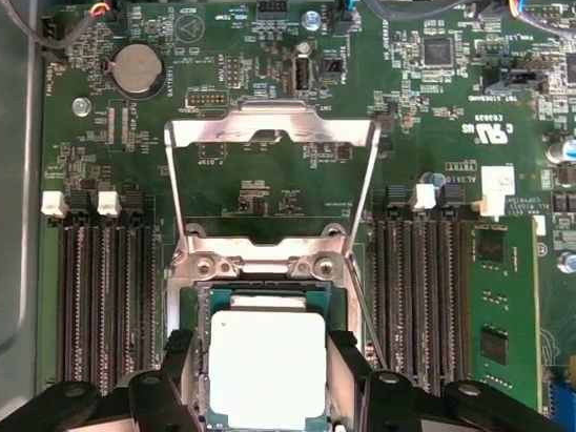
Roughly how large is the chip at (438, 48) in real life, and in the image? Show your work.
True size ≈ 1.1 cm
Edge pixels: (438, 38), (438, 65)
Apparent size = 65 − 38 = 27 px
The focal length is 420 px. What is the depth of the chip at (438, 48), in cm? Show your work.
Depth = focal length × true size / apparent size = 420 × 1.1 / 27 = 17.1 cm
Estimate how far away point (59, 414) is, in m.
0.092
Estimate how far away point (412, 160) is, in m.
0.167
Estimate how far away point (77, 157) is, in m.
0.169
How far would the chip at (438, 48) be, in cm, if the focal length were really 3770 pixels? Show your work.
Depth = focal length × true size / apparent size = 3770 × 1.1 / 27 = 153.6 cm
